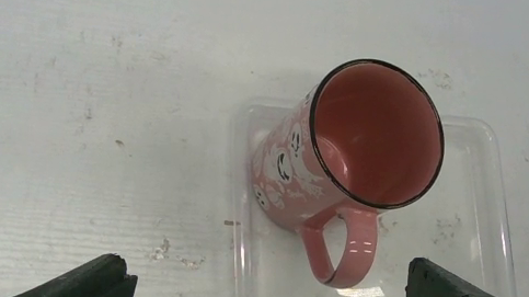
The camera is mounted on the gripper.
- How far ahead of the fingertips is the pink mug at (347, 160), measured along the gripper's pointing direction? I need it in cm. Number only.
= 18.8
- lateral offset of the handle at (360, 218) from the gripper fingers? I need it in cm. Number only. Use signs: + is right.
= +4.7
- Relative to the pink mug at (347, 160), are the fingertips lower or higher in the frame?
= lower
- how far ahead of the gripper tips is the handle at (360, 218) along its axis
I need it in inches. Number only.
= 3.2
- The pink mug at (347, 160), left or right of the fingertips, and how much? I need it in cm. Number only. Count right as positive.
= +5.5
